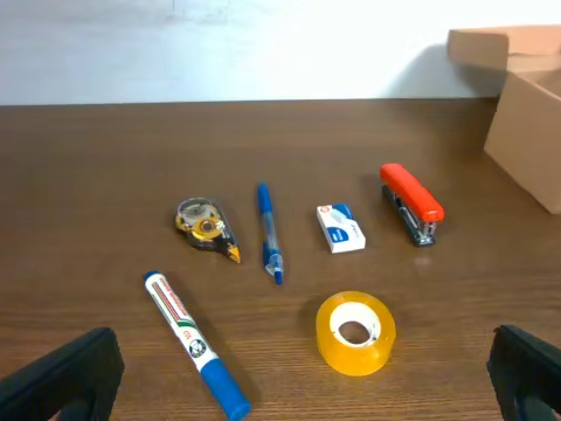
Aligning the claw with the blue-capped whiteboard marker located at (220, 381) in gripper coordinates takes 5.5 centimetres left and 12.5 centimetres down.
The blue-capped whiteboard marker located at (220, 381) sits 16.5 centimetres from the gripper's fingertips.
